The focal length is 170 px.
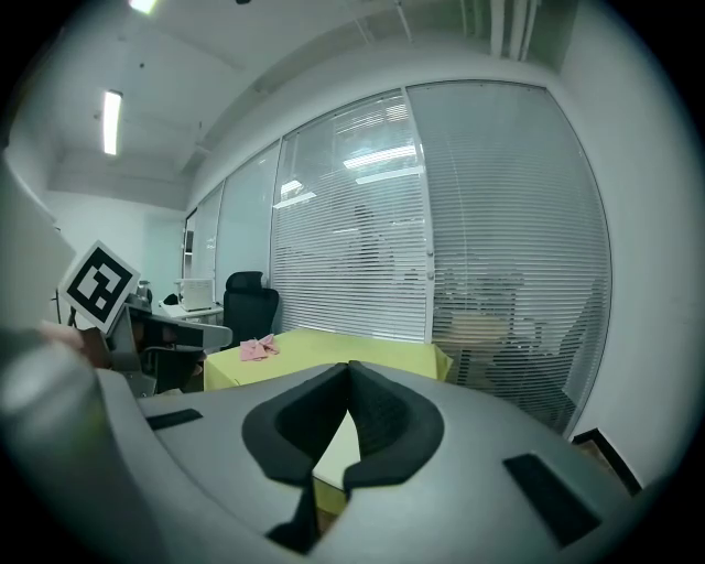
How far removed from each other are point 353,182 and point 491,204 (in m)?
0.75

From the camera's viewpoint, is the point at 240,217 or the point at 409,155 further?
the point at 240,217

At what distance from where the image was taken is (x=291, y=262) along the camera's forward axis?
1.07 meters

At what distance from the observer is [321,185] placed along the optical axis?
992 millimetres

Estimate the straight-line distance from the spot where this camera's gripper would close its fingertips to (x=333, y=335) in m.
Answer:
0.81

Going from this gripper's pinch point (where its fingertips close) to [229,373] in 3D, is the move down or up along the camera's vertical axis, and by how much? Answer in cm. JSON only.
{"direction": "down", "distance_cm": 25.2}

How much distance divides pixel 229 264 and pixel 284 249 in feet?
2.63

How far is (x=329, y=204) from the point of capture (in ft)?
3.14

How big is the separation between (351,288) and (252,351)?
0.56 meters

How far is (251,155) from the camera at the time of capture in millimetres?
1364

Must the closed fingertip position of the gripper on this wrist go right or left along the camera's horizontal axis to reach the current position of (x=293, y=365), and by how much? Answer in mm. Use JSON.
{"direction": "left", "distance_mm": 200}

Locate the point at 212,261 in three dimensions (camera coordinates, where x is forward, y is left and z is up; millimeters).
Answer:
(1623, 1665, 203)

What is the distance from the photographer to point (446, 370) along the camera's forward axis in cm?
60.9

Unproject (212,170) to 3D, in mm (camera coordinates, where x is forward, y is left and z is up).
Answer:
(1851, 2194, 1699)

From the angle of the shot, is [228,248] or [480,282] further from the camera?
[228,248]

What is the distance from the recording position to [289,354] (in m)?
0.62

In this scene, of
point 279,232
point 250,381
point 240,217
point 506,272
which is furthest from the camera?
point 240,217

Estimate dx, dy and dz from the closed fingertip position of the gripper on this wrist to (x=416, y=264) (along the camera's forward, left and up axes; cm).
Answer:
(64.9, -31.2, 11.9)

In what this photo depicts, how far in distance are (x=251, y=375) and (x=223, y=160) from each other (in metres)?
2.80

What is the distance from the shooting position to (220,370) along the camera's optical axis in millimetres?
422

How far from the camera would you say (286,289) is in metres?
1.09

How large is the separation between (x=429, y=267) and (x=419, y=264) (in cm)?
4.8

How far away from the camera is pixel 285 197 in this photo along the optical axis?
1.12 meters

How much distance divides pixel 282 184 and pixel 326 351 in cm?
123.9

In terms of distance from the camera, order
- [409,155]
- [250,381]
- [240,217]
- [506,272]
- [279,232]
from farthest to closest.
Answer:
[240,217] → [279,232] → [409,155] → [506,272] → [250,381]

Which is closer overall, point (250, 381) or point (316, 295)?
point (250, 381)

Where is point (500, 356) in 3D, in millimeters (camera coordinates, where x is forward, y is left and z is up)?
(587, -699, -367)
